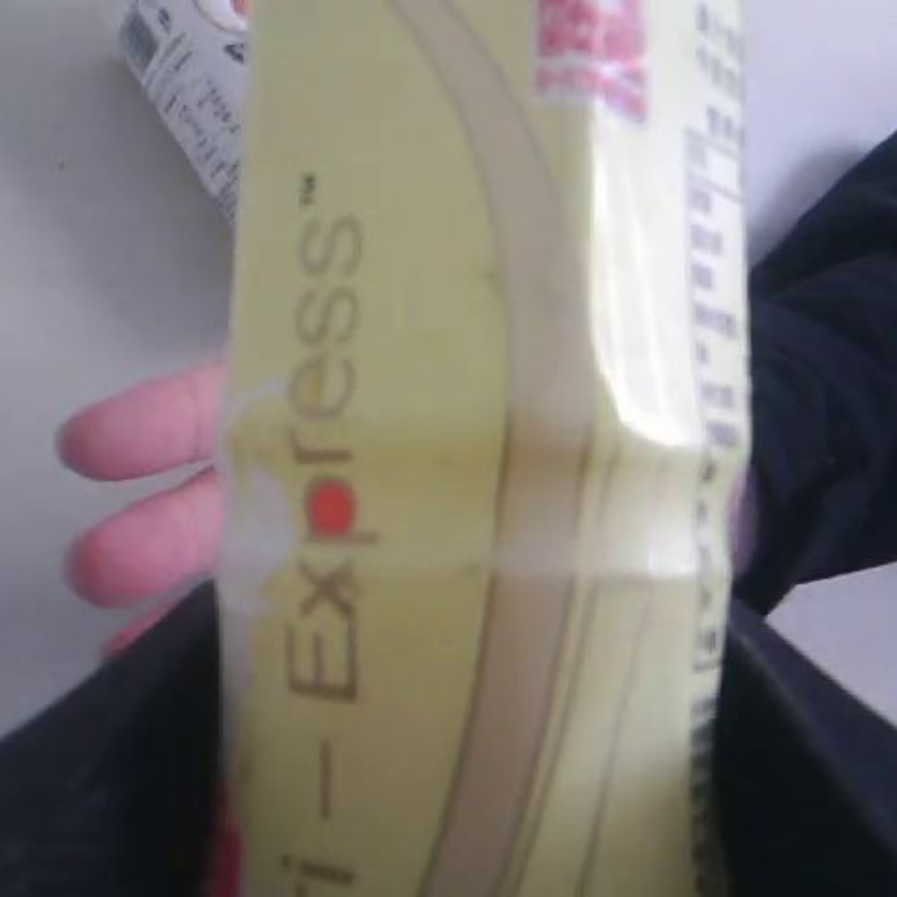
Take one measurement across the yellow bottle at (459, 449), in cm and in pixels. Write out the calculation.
Physical span: about 5.4 cm
Edges: (221, 449), (748, 449)
Apparent span = 748 - 221 = 527 px
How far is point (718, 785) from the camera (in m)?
0.103
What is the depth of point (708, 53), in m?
0.098
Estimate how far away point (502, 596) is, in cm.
8.1
